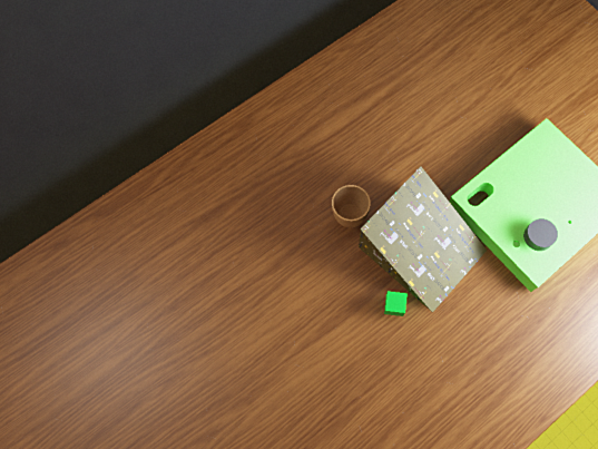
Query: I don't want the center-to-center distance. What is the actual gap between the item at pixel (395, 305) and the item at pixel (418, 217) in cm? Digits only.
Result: 1.1
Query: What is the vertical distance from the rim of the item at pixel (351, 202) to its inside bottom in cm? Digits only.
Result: 5.3
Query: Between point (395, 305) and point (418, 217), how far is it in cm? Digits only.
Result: 13.2
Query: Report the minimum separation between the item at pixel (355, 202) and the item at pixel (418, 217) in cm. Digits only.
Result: 1.5
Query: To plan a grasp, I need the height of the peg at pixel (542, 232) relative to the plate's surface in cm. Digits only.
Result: 2.1
